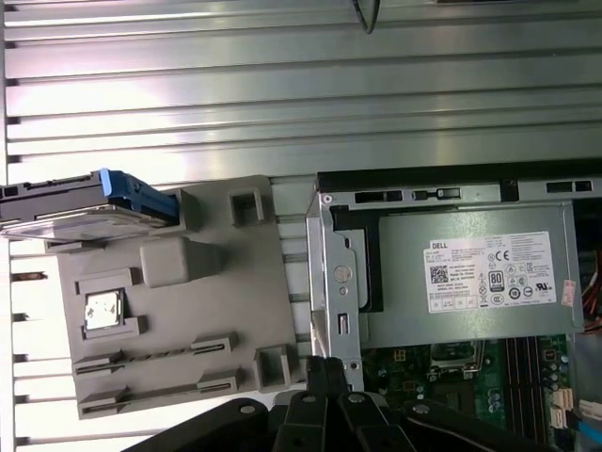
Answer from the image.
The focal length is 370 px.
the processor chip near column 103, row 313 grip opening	34 mm
